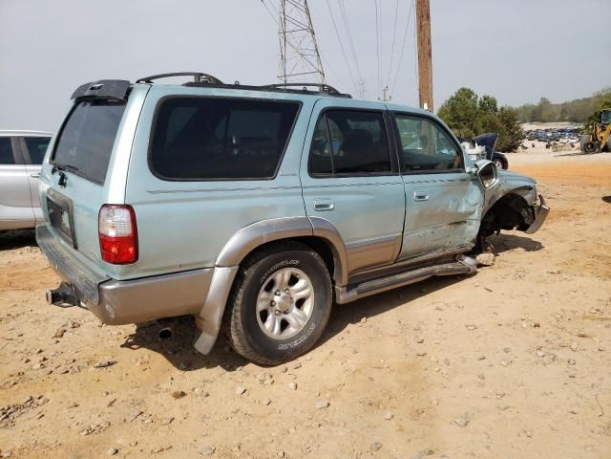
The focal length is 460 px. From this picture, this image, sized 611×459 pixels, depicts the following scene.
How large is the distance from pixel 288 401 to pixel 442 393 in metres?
0.98

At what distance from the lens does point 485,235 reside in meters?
5.62

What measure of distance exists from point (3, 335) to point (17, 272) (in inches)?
80.8

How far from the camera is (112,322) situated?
2.64 m

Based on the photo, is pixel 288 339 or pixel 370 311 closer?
pixel 288 339

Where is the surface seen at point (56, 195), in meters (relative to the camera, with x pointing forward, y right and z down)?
(3.27, -1.78, -0.24)

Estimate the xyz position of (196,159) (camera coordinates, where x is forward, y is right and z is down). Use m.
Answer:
(2.79, -0.67, -0.43)

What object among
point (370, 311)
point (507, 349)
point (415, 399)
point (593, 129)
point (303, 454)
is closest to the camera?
point (303, 454)

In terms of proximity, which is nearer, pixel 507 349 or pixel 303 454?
pixel 303 454

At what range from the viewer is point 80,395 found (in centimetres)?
298

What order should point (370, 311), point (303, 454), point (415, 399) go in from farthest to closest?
point (370, 311) → point (415, 399) → point (303, 454)

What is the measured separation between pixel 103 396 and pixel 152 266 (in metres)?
1.02

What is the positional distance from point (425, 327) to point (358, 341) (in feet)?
2.03

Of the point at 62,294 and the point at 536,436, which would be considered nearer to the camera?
the point at 536,436

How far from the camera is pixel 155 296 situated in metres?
2.67

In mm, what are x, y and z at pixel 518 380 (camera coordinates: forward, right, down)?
(2996, 1403, 989)

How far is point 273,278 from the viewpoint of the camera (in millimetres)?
3156

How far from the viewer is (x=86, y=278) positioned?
2748 millimetres

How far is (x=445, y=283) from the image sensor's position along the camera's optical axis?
15.8 feet

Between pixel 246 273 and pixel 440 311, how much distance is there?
78.7 inches

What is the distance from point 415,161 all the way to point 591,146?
2633 cm

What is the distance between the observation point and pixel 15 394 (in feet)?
9.80

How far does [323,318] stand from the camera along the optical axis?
135 inches
